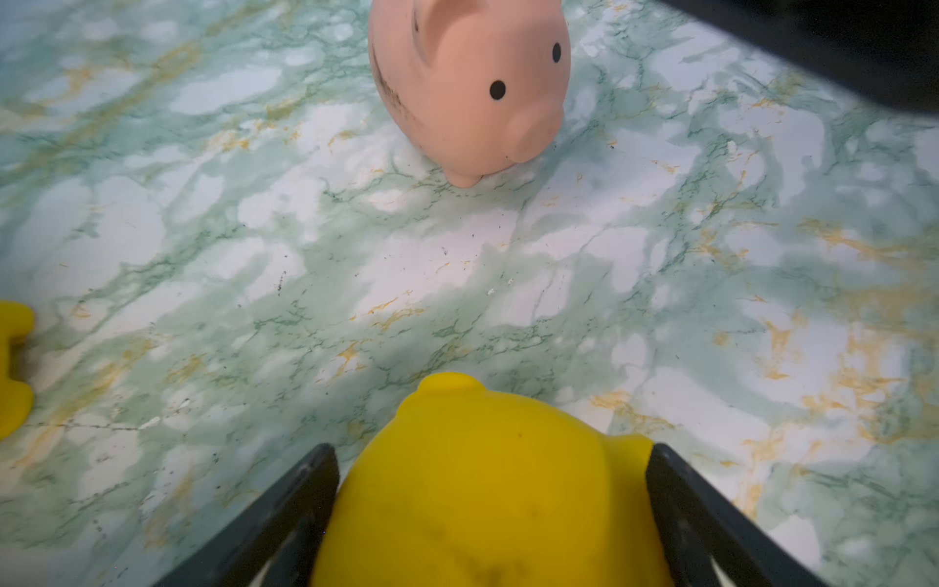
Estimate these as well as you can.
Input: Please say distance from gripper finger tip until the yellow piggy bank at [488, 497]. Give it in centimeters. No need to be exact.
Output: about 2 centimeters
